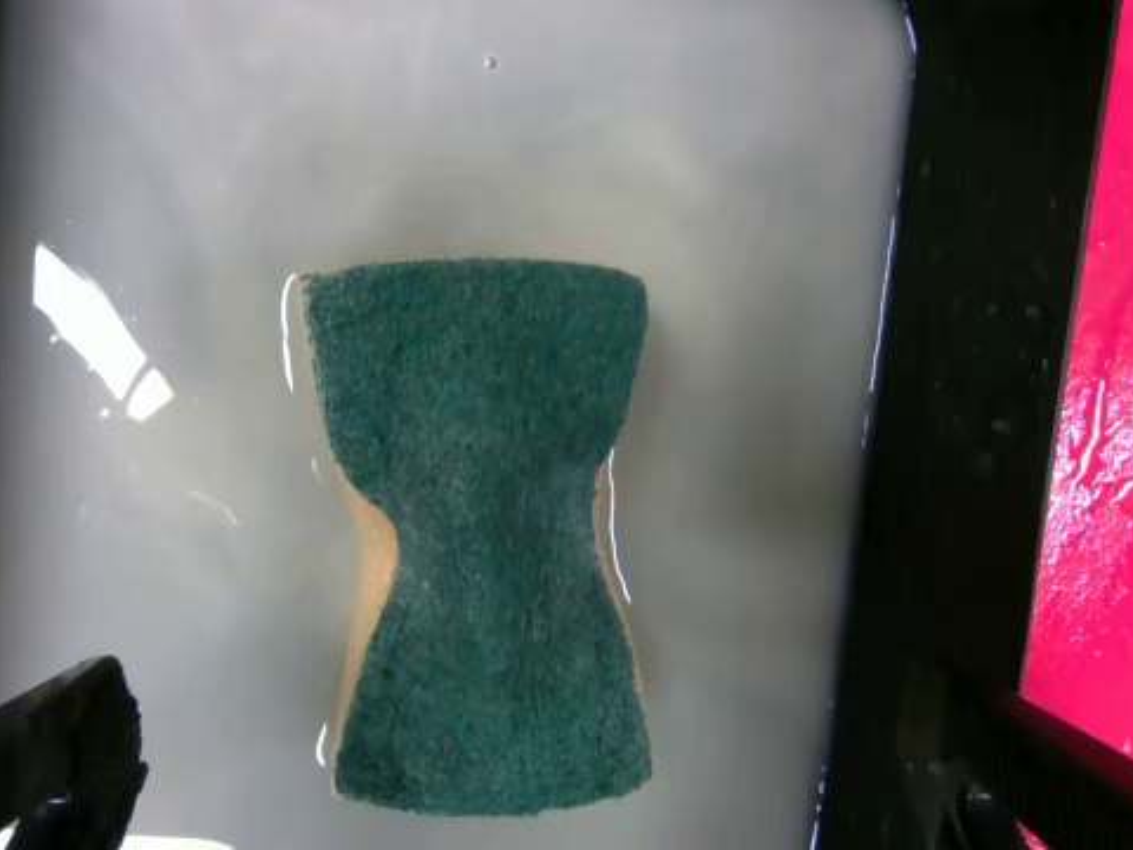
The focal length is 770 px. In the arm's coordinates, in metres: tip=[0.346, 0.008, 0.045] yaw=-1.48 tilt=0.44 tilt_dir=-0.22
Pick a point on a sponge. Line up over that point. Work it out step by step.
Sponge: pixel (475, 350)
Going straight down, the gripper lands at: (489, 633)
Error right in the picture ≈ -0.003 m
Error up in the picture ≈ 0.045 m
Picture right, in the arm's axes = (cos(yaw), sin(yaw)) = (cos(-1.48), sin(-1.48)) = (0.091, -0.996)
Picture up, in the arm's axes = (-sin(yaw), cos(yaw)) = (0.996, 0.091)
Move = error right × picture right + error up × picture up = -0.003 × (0.091, -0.996) + 0.045 × (0.996, 0.091) = (0.045, 0.007) m
Target = tip + move = (0.346, 0.008) + (0.045, 0.007) = (0.391, 0.015) m
Length of the move = √(0.045² + 0.007²) = 0.046 m
Already lined up (within 0.02 m)? 0.046 ≥ 0.02, so no
